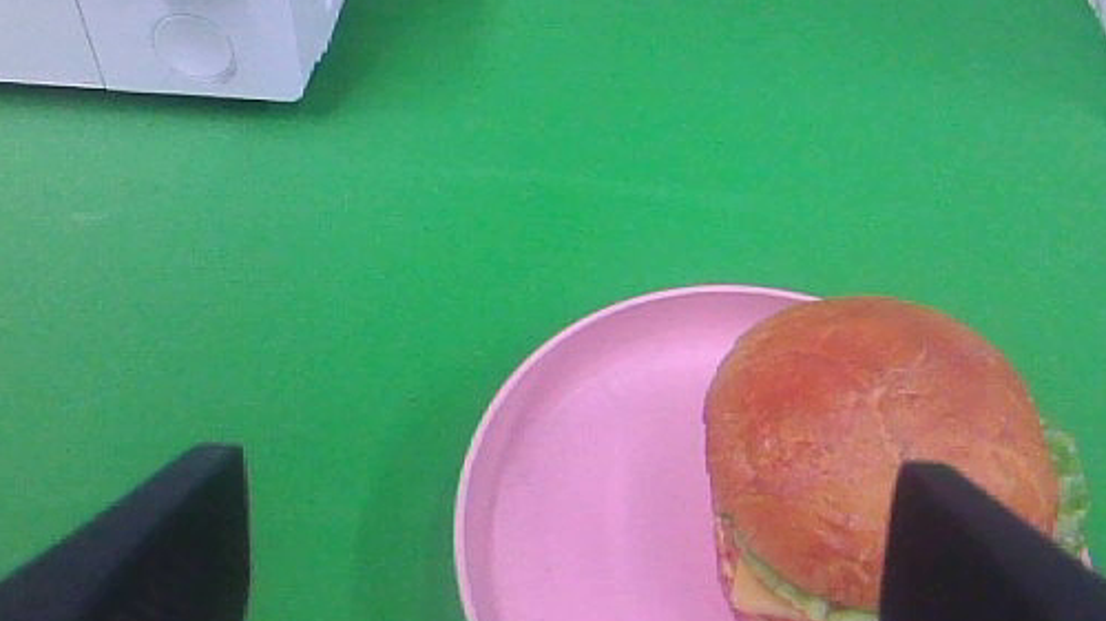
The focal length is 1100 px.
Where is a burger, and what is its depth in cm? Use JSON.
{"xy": [879, 469], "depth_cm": 30.6}
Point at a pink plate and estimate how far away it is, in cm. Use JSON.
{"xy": [602, 573], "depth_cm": 37.3}
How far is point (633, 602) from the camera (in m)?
0.368
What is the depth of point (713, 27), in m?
0.616
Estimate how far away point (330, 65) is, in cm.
57.2
